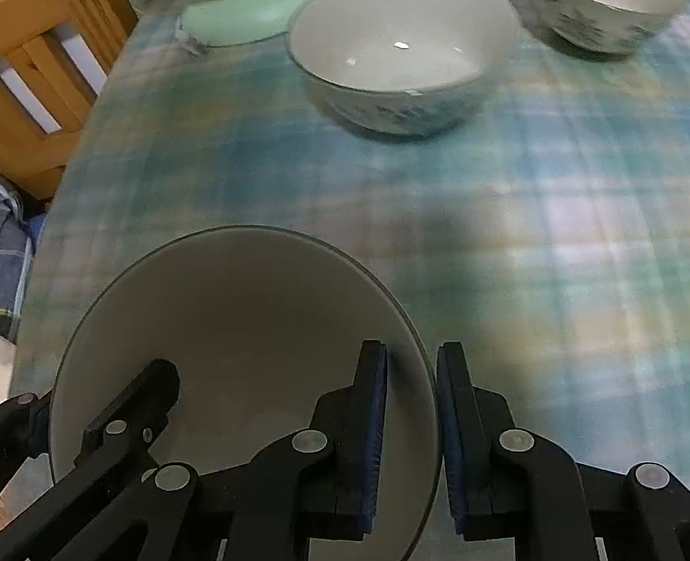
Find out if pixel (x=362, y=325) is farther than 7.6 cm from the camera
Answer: yes
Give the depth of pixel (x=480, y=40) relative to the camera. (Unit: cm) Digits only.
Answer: 22.1
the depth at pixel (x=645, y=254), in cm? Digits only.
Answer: 19.7
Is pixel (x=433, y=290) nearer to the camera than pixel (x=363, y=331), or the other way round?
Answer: pixel (x=363, y=331)
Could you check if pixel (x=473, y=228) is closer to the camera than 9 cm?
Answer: no
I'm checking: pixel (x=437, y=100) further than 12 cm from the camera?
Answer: yes
